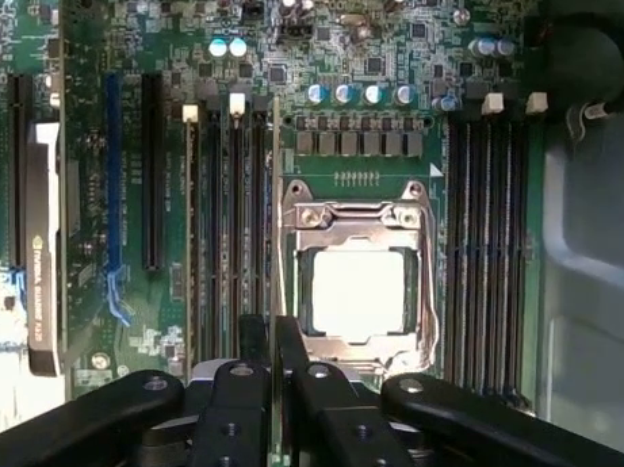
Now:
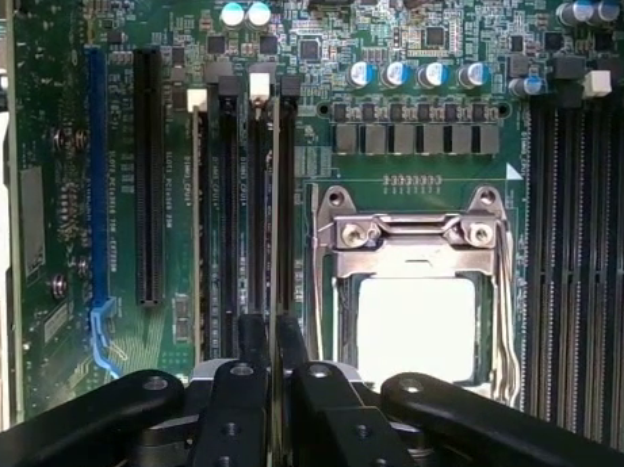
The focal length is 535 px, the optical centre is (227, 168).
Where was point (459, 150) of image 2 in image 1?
[393, 153]
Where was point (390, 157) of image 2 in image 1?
[339, 158]
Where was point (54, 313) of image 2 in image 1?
[85, 268]
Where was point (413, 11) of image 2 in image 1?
[358, 45]
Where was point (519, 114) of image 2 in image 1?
[439, 125]
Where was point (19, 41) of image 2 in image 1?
[67, 75]
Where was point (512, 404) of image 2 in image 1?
[433, 351]
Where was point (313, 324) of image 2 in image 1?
[278, 286]
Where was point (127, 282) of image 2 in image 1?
[135, 252]
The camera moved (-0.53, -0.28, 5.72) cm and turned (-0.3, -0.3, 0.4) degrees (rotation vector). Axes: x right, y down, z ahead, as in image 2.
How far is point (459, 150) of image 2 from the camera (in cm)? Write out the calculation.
Match in image 1: (393, 153)
Lens distortion: small
With the camera's turn undone = (393, 153) rotated by (0.3, 0.3, -0.4) degrees = (396, 149)
Disparity in x = 396 - 459 = -63 px
Pixels from centre = 396 - 227 = 169 px
Depth = (focal length * move right - pixels from centre * move ahead) / disparity = (535 * (-0.53) - 169 * 5.72) / (-63) = (-283.55 - 966.68) / (-63) = -1250.23 / (-63) = 19.8 cm
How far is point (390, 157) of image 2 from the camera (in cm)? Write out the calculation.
Match in image 1: (339, 158)
Lens distortion: small
With the camera's turn undone = (339, 158) rotated by (0.3, 0.3, -0.4) degrees = (342, 154)
Disparity in x = 342 - 390 = -48 px
Pixels from centre = 342 - 227 = 115 px
Depth = (focal length * move right - pixels from centre * move ahead) / disparity = (535 * (-0.53) - 115 * 5.72) / (-48) = (-283.55 - 657.8) / (-48) = -941.35 / (-48) = 19.6 cm
